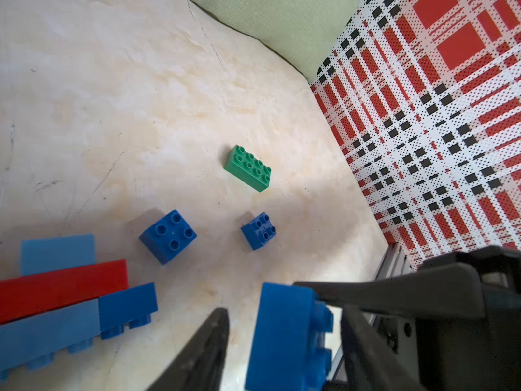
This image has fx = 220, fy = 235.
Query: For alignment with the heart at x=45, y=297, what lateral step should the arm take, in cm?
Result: It comes to 13 centimeters left.
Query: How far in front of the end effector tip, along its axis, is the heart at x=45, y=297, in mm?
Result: Close to 20 millimeters.
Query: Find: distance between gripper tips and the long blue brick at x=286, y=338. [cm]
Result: Around 2 centimeters, I'd say.
